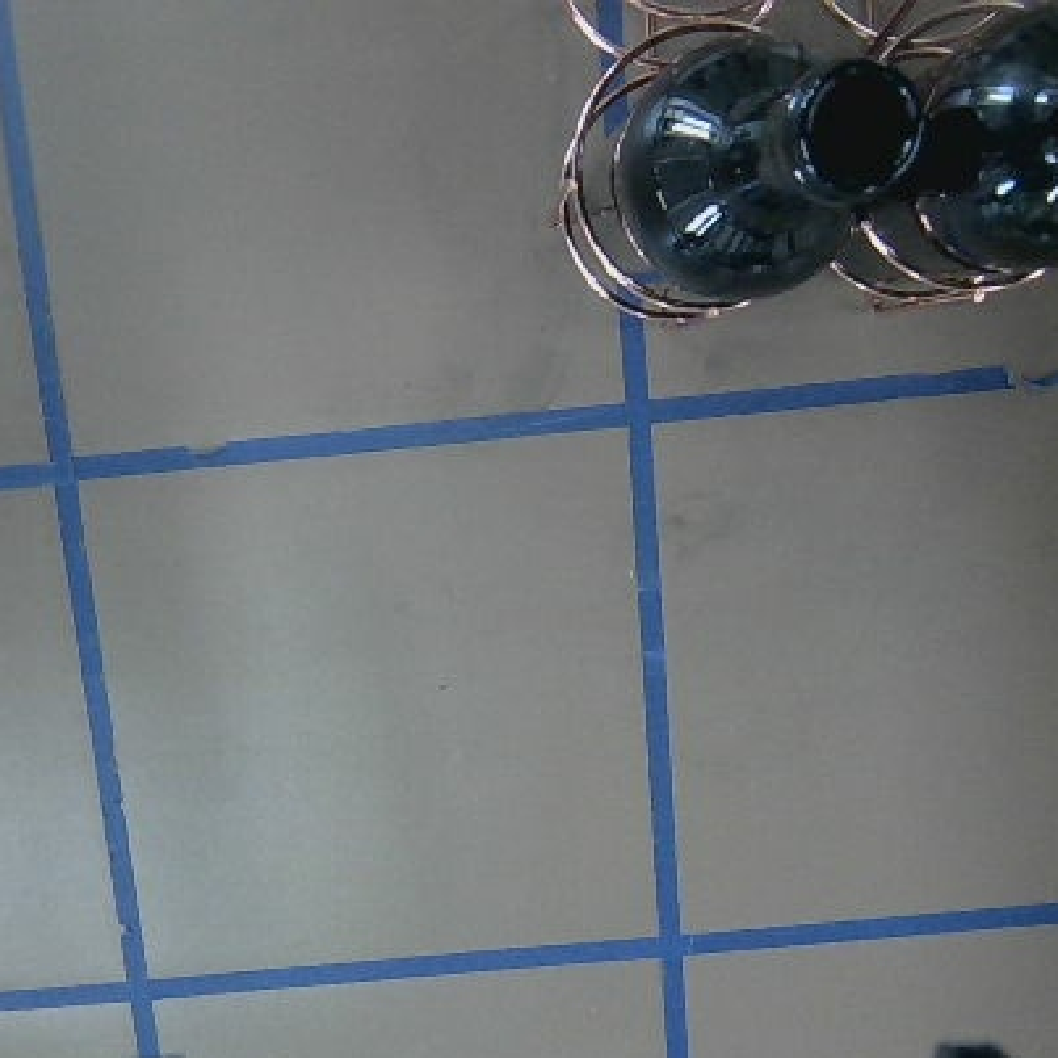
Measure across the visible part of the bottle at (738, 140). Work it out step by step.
Physical size ≈ 6.7 cm
Edge pixels: (659, 76), (848, 230)
Size in pixels = sqrt((848 - 659)^2 + (230 - 76)^2) = 244 px
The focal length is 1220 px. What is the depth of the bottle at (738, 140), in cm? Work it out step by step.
Depth = focal length * physical size / size in pixels = 1220 * 6.7 / 244 = 33.5 cm
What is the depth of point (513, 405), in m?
0.511
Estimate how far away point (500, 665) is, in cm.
53.2
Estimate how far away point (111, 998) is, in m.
0.564
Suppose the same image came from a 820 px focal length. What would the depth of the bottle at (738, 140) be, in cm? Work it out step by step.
Depth = focal length * physical size / size in pixels = 820 * 6.7 / 244 = 22.5 cm
